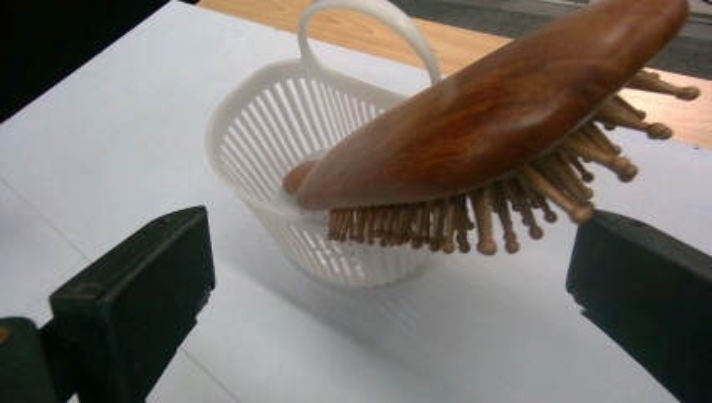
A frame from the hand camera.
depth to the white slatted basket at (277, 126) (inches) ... 9.9
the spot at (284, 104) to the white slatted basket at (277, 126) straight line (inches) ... 0.6
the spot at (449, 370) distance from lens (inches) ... 8.0
